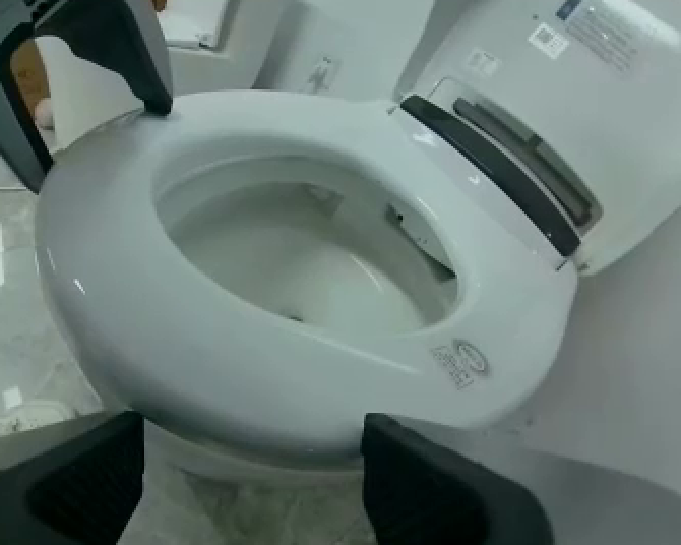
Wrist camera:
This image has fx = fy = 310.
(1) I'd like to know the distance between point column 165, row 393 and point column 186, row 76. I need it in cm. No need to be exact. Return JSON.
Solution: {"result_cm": 80}
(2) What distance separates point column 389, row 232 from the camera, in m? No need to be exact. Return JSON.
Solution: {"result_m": 0.45}
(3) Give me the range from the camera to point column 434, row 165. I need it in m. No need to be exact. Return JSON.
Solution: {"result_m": 0.39}
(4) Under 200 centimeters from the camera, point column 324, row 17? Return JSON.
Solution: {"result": true}
